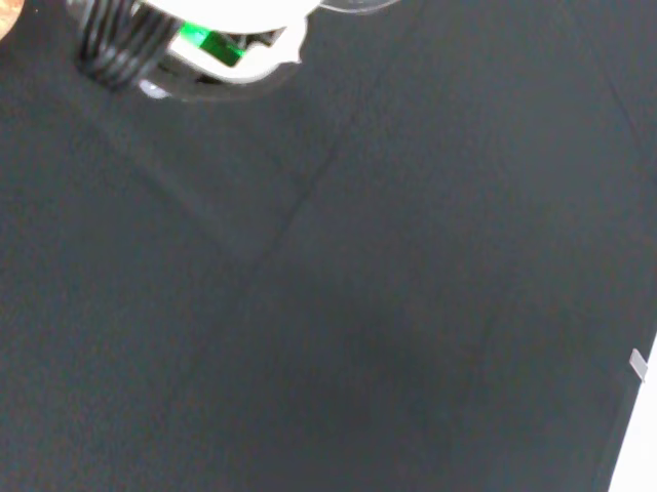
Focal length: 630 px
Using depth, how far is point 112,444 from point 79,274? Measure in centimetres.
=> I'd say 8.8 cm.
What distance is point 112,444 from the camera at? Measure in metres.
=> Estimated at 0.317 m.
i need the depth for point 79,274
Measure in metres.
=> That's 0.306 m.
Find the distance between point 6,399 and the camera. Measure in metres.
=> It's 0.286 m away.
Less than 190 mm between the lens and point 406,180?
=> No.
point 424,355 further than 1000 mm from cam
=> No.
